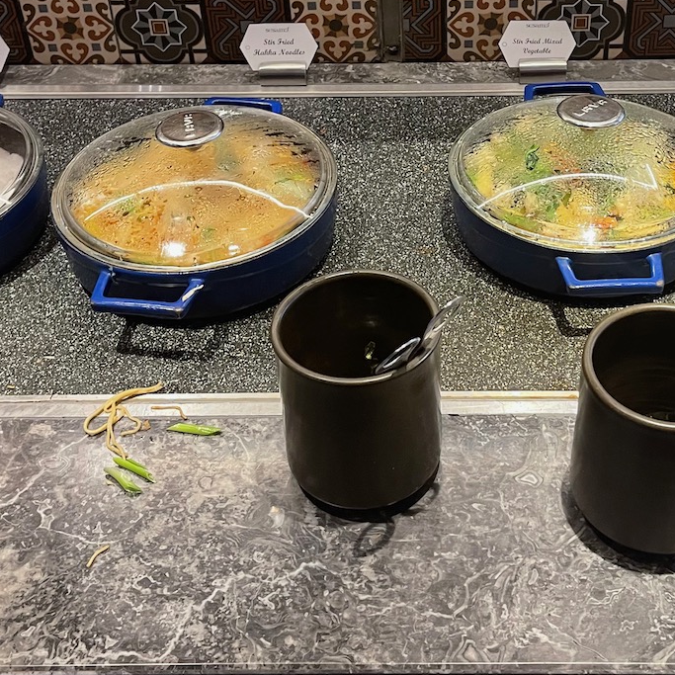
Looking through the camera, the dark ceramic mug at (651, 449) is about 1.00m away.
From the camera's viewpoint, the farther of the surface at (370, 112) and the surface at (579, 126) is the surface at (370, 112).
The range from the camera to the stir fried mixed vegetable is 1.31m.
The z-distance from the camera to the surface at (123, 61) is 1.66m.
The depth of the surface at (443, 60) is 1.65m.
